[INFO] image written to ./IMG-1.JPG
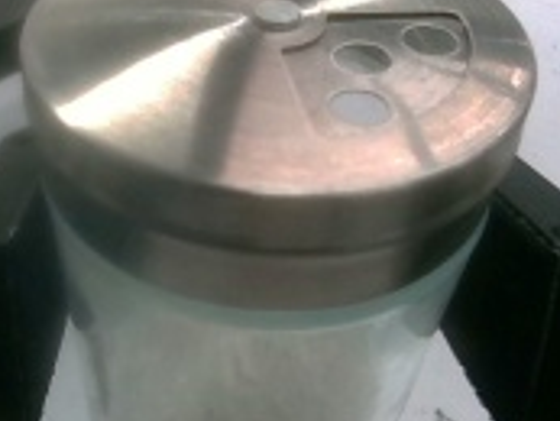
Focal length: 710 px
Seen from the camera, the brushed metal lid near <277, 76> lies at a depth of 55 millimetres.
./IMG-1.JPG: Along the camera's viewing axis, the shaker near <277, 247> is 51 millimetres out.
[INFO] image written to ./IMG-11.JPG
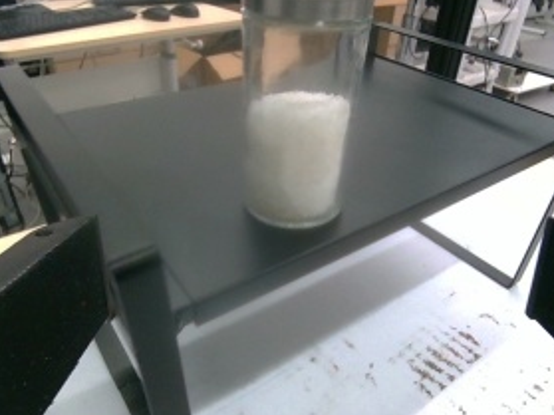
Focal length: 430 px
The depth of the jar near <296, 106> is 158 millimetres.
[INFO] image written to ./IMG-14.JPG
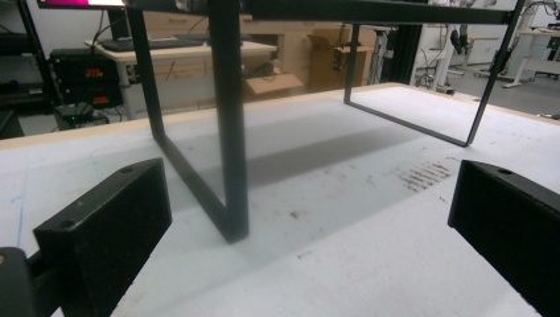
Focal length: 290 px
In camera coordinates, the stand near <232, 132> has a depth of 155 millimetres.
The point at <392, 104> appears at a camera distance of 500 millimetres.
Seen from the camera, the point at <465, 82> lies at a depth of 3946 millimetres.
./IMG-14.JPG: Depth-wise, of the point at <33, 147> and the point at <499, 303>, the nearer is the point at <499, 303>.
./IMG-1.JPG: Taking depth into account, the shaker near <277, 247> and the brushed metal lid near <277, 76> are 14 millimetres apart.
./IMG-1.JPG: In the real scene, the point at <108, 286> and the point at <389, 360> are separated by 27 millimetres, point to point.
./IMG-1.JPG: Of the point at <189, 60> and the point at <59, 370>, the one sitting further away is the point at <59, 370>.
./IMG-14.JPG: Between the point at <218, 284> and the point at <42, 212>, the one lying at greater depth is the point at <42, 212>.
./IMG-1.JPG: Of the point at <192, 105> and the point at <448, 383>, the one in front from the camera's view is the point at <192, 105>.
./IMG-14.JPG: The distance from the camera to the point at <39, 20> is 2310 millimetres.
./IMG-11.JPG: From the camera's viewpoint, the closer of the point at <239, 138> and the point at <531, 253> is the point at <239, 138>.
